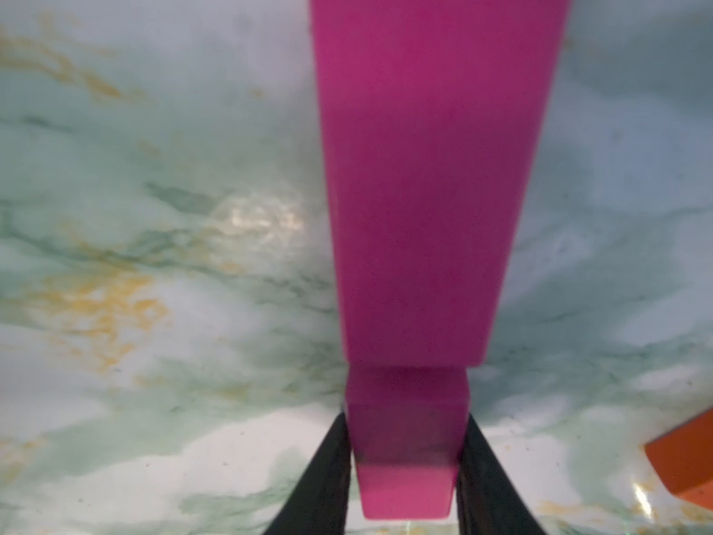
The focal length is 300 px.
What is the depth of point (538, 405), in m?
0.094
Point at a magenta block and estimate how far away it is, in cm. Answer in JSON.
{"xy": [405, 438], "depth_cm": 7.6}
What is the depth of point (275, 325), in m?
0.076
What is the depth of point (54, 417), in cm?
9.4
